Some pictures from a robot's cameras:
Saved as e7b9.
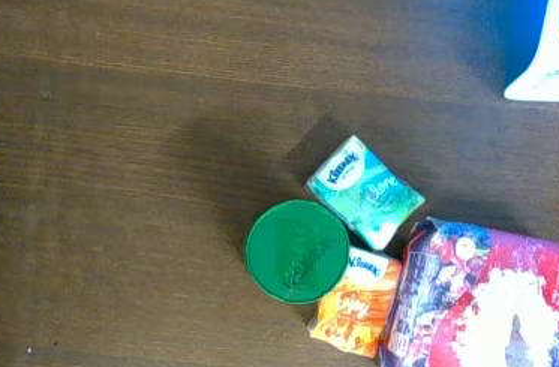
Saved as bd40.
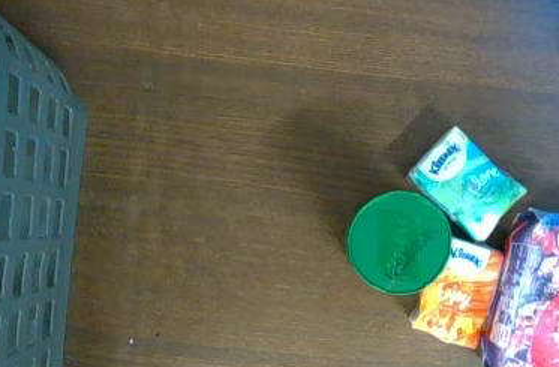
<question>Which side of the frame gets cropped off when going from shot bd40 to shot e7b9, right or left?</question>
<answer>left</answer>
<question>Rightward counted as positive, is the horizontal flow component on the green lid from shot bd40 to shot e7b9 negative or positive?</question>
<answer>negative</answer>
